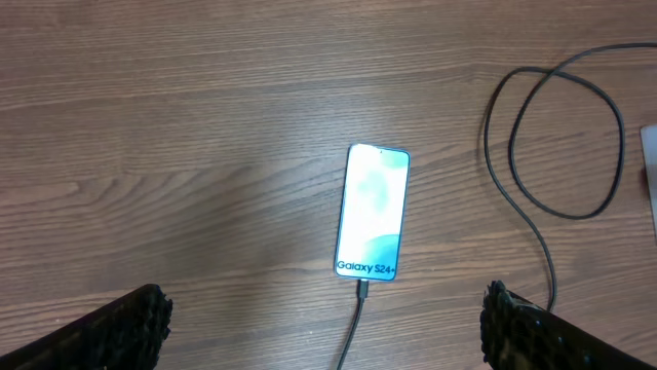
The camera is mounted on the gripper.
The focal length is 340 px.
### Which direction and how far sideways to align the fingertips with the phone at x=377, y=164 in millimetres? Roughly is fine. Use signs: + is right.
57

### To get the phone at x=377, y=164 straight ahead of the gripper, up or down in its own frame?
down

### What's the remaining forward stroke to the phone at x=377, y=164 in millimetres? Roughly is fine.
301

